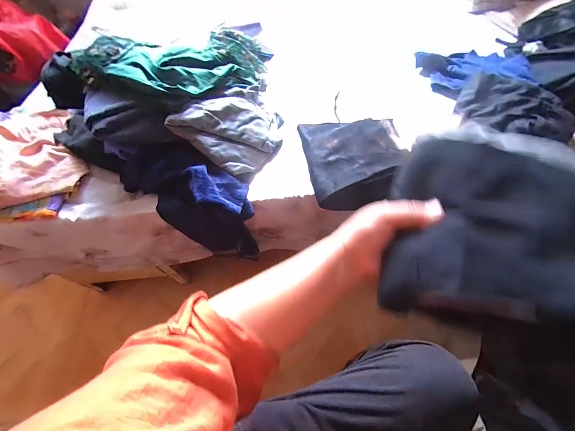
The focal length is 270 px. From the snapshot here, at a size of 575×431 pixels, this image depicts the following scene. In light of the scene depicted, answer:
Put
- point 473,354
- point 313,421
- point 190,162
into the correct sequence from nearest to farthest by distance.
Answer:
point 313,421, point 190,162, point 473,354

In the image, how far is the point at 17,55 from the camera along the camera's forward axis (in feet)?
3.25

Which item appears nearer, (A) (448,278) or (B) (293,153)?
(A) (448,278)

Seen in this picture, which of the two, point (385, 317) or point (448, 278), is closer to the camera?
point (448, 278)

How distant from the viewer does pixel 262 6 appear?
122.6 centimetres

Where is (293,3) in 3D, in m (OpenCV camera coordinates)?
(0.027, -0.973, 1.214)

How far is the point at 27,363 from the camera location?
82.9 cm

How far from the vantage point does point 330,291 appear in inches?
12.82

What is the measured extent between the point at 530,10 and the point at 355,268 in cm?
113.0

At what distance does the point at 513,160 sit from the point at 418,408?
0.35m

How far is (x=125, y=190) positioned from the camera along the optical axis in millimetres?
624

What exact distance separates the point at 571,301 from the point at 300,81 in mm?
760

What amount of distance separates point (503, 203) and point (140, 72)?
0.69m

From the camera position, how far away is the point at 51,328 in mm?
862

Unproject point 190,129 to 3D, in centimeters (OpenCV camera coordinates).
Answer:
(-20.7, -18.4, 56.5)

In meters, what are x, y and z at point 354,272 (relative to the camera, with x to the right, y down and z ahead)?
(0.082, 0.069, 0.324)

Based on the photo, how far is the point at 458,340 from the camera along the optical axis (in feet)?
2.49

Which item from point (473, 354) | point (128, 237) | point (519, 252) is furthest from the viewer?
point (473, 354)

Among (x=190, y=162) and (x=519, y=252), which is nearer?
(x=519, y=252)

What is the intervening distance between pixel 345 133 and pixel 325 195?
0.17 metres

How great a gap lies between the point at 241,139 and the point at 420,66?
0.59m

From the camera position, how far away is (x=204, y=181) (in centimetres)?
54.3

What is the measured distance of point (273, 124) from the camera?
694 millimetres
